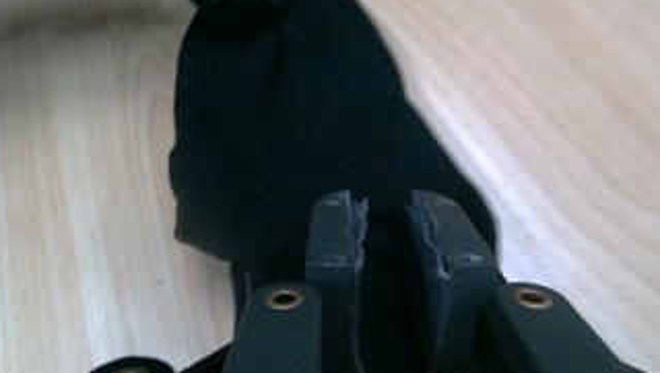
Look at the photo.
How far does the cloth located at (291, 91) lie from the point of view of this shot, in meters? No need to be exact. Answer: 0.17 meters or so.
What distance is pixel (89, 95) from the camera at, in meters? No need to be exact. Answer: I'd estimate 0.21 meters.
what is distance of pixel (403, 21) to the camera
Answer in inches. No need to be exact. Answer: That's 8 inches.
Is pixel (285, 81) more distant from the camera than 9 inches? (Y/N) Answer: N
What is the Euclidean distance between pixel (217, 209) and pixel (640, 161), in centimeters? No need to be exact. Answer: I'd say 14 centimeters.
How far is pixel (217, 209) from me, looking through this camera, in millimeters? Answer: Maybe 148 millimeters.
